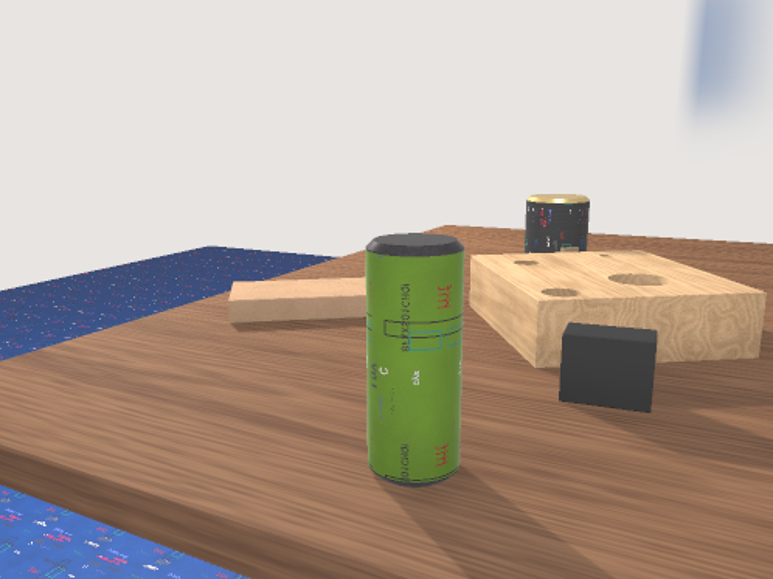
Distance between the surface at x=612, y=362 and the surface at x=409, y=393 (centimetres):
18.8 centimeters
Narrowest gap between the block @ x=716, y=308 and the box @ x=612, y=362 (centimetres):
4.4 centimeters
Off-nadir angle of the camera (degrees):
77°
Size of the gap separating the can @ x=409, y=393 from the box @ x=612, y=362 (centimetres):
12.4 centimeters
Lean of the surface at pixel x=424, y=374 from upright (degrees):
0°
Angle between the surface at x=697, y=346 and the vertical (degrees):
0°
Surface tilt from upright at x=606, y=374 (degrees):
0°
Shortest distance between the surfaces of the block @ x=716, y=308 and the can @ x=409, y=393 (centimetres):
18.1 centimeters
